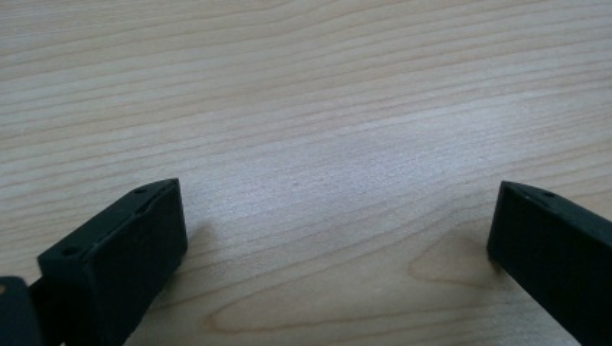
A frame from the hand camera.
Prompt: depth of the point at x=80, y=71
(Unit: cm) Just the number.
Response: 12.9

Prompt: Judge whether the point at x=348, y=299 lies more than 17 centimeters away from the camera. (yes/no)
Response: no

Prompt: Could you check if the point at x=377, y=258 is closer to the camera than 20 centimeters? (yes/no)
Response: yes

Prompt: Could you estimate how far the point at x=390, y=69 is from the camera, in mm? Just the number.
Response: 129

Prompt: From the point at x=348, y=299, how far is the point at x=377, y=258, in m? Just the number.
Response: 0.015

